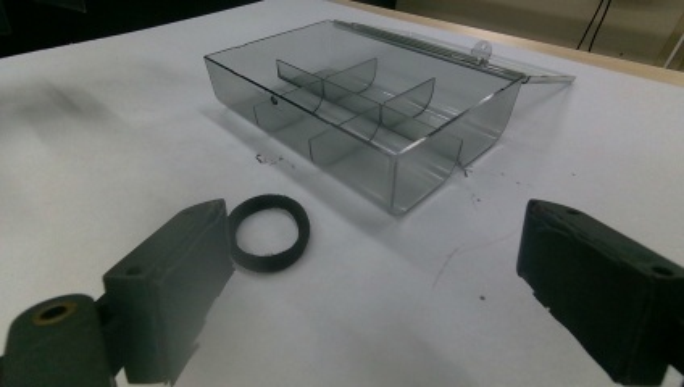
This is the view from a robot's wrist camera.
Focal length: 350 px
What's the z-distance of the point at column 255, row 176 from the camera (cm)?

It's roughly 21.6 centimeters from the lens.

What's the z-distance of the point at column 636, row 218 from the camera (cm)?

It's roughly 18.0 centimeters from the lens.

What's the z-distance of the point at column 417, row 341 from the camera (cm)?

It's roughly 13.5 centimeters from the lens.

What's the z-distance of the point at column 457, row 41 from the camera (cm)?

It's roughly 38.2 centimeters from the lens.

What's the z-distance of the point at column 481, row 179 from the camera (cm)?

It's roughly 20.7 centimeters from the lens.

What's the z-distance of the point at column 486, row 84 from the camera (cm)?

It's roughly 23.2 centimeters from the lens.

